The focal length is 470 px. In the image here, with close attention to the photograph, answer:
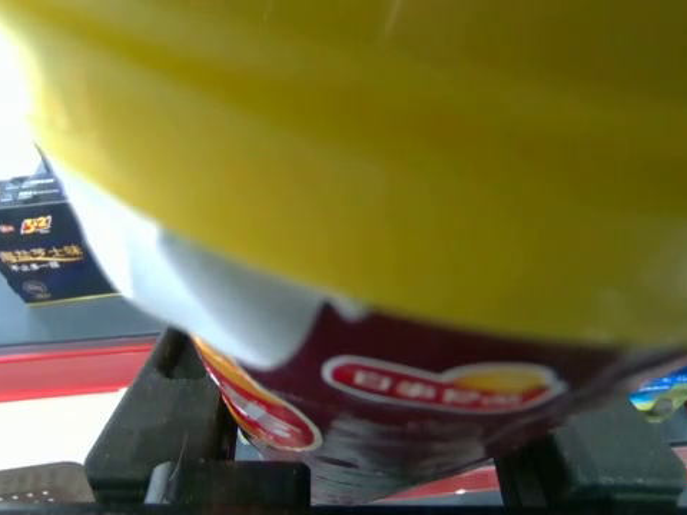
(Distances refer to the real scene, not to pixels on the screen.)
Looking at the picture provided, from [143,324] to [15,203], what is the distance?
0.127 m

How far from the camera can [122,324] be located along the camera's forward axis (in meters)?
0.367

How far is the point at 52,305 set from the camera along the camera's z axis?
373 millimetres

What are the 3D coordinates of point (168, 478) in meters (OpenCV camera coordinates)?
(-0.025, 0.032, 0.065)

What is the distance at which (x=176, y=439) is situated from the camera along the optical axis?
0.071m

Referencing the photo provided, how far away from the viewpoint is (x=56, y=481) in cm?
32.5

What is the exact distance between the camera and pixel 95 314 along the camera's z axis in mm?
370

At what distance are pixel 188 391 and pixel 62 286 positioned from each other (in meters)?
0.349

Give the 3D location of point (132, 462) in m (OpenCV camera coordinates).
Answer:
(-0.032, 0.031, 0.067)

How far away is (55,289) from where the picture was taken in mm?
365

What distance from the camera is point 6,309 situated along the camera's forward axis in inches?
14.51

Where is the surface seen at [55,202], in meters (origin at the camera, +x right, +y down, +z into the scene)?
(-0.200, -0.038, 0.311)

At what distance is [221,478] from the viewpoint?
65mm

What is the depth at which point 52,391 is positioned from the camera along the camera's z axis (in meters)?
0.361

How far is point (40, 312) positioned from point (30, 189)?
11.0 cm
